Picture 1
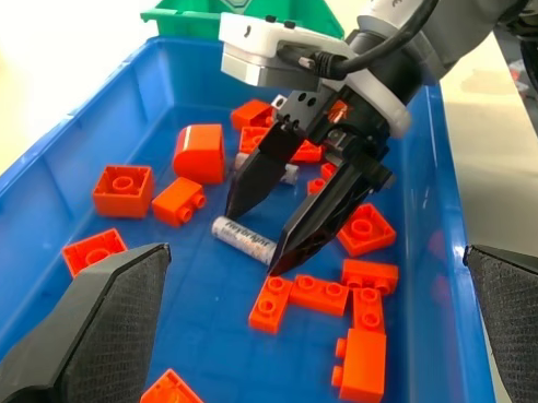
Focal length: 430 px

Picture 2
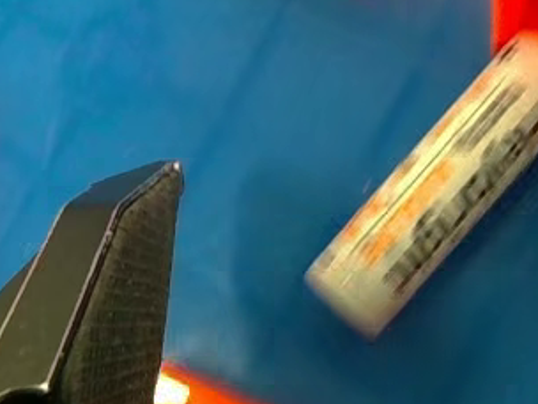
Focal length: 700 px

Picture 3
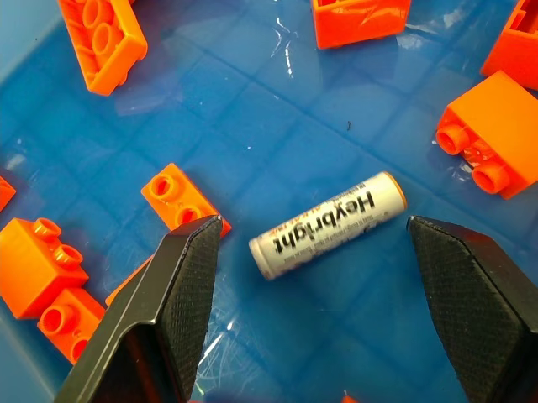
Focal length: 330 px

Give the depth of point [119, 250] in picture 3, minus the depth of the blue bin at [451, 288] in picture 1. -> -53 mm
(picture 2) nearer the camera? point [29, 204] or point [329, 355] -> point [329, 355]
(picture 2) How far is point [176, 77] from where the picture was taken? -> 130 mm
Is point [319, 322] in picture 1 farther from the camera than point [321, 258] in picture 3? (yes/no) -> yes
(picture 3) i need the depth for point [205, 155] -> 129 mm
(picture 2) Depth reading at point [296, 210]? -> 118 mm
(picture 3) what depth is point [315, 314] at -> 102 mm
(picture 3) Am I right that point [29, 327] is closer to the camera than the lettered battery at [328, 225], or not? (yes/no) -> no
